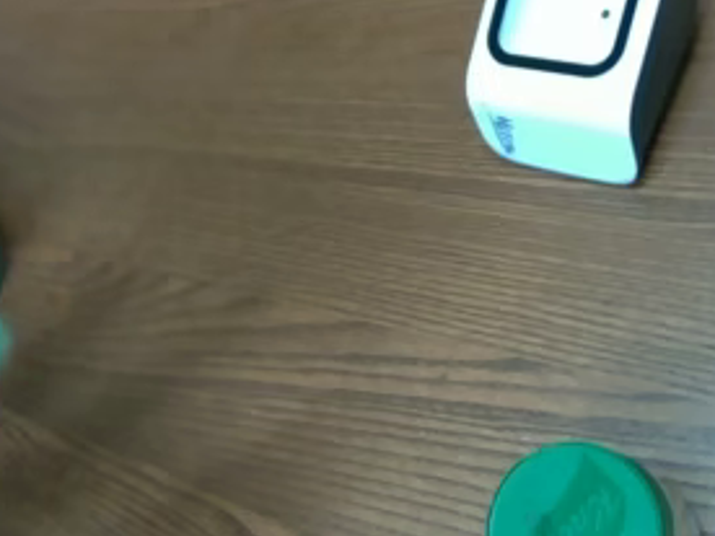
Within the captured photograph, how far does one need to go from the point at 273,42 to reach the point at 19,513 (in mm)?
363

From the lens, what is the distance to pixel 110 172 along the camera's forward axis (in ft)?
2.116

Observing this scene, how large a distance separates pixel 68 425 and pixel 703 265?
16.23 inches

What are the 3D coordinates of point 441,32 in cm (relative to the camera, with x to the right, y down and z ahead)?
(5.3, -14.5, 52.6)

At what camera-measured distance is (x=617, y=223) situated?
1.369 feet

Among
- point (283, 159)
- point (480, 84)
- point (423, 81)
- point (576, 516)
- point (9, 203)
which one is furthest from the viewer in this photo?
point (9, 203)

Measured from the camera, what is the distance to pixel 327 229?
20.27 inches

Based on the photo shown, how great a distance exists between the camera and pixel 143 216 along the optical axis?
1.991 ft

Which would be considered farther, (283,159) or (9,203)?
(9,203)

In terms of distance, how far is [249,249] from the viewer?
54.1cm

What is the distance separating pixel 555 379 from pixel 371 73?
0.795 ft

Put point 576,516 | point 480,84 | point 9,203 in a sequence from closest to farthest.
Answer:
1. point 576,516
2. point 480,84
3. point 9,203

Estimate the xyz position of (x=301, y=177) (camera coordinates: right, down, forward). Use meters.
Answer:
(-0.034, -0.057, 0.541)

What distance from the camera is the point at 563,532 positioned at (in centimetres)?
29.3

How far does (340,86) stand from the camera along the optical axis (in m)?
0.553

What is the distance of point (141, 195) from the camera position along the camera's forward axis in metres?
0.617

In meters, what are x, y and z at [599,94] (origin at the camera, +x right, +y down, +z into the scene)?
(0.110, -0.078, 0.378)

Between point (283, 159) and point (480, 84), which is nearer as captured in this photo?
point (480, 84)

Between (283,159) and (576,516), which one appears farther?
(283,159)

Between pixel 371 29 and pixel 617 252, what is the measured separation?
24.0 cm

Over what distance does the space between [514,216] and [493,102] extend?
0.215 feet

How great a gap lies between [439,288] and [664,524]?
204mm

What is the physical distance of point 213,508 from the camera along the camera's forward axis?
1.579ft
